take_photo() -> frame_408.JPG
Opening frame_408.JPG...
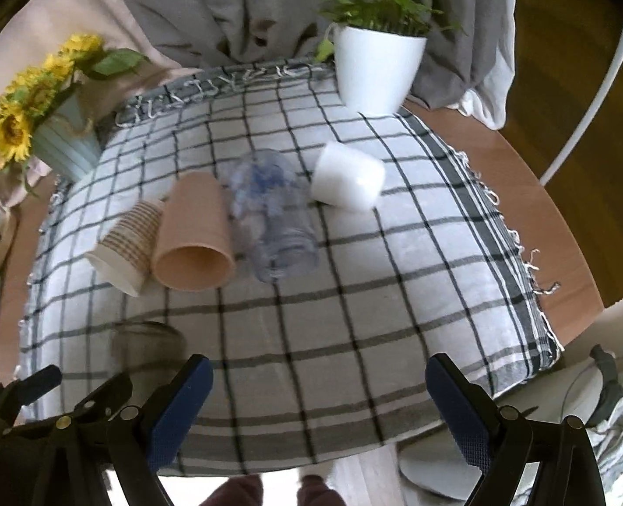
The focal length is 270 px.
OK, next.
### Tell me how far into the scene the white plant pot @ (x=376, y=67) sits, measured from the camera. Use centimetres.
31.5

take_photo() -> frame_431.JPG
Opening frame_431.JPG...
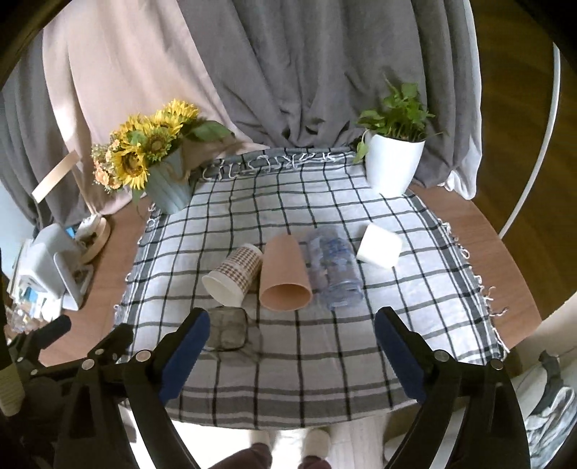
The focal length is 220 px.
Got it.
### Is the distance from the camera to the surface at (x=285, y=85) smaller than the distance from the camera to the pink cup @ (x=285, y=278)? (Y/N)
N

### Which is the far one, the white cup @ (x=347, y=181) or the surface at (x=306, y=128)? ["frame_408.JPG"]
surface at (x=306, y=128)

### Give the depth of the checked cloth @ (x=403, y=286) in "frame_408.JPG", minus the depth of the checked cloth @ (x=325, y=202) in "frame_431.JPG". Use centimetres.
-24.1

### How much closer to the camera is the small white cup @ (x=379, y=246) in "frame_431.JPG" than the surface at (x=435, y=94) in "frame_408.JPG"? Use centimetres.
7.5

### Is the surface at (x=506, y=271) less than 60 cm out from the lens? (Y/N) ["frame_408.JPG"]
Y

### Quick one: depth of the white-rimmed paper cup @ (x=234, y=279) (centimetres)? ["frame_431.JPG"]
31.0

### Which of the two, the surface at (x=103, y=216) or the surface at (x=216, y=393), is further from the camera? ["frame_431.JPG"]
surface at (x=103, y=216)

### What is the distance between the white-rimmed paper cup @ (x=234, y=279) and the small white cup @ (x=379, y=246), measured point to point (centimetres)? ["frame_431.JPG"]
22.5

